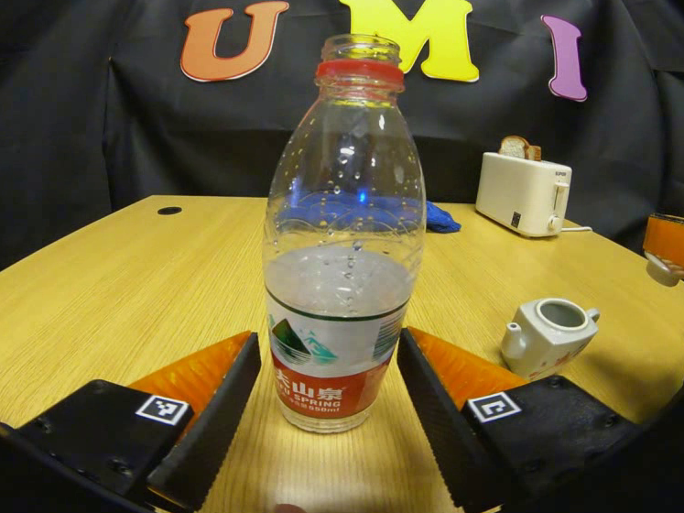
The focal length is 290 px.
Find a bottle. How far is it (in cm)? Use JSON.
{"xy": [343, 248], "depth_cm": 9.1}
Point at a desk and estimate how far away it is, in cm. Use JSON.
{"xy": [97, 286], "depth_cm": 24.1}
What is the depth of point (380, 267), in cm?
9.3
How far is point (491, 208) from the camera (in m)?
0.52
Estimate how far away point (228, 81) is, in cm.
56.6
